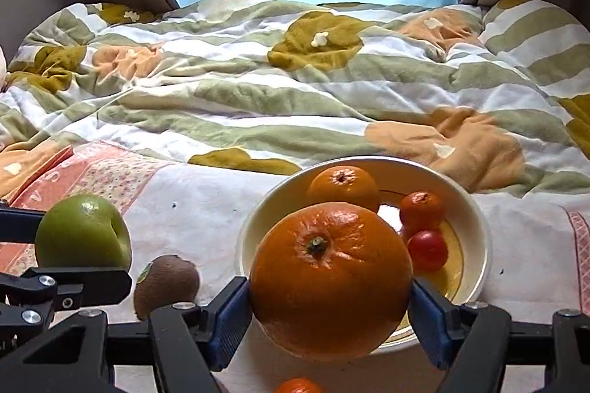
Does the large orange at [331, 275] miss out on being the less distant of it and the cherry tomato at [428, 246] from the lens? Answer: no
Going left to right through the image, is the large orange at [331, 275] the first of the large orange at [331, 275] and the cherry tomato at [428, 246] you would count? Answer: yes
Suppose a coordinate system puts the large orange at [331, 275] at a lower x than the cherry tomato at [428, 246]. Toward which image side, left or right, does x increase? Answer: right
